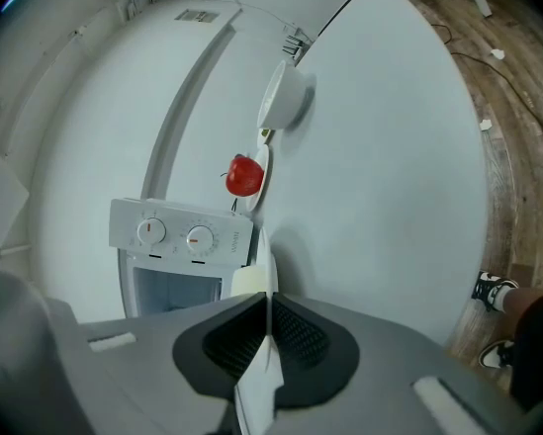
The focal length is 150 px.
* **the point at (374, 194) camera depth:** 8.1 cm
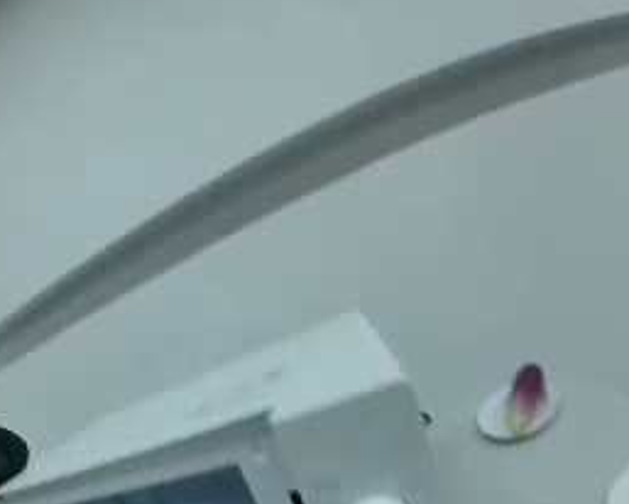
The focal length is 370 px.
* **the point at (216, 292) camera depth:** 133.9 cm
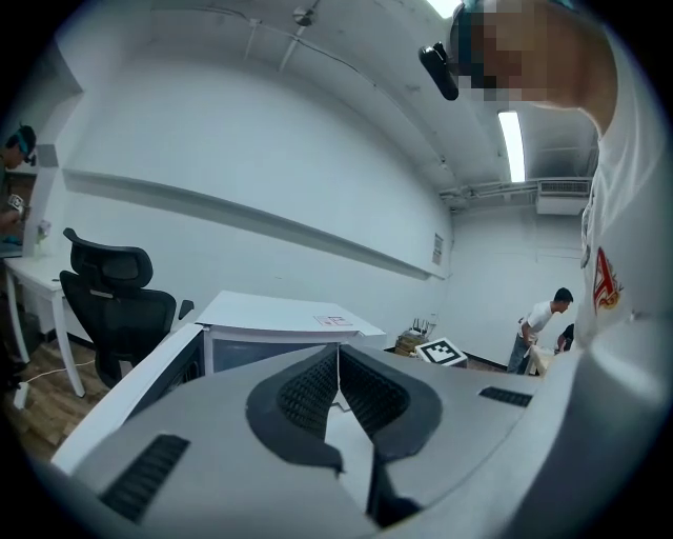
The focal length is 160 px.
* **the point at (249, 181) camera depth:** 102.3 cm
